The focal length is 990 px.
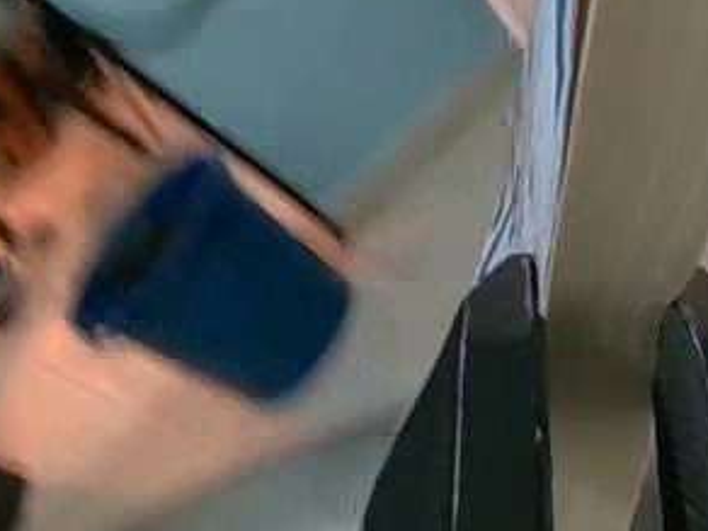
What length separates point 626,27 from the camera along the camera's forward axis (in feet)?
0.22

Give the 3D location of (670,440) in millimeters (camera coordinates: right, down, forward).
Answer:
(26, 15, 80)

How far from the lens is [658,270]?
3.26 inches

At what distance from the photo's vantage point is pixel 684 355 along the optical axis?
8.2cm

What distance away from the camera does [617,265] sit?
0.272ft

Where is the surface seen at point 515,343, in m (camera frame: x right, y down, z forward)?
(0.014, 0.007, 0.083)

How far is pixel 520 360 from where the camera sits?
0.08m

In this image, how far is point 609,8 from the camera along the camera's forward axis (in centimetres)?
6.7

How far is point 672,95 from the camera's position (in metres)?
0.07

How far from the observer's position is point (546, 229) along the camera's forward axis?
89 millimetres

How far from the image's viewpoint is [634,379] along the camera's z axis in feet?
0.31

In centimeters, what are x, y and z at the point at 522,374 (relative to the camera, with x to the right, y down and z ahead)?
(1.4, 0.9, 7.9)
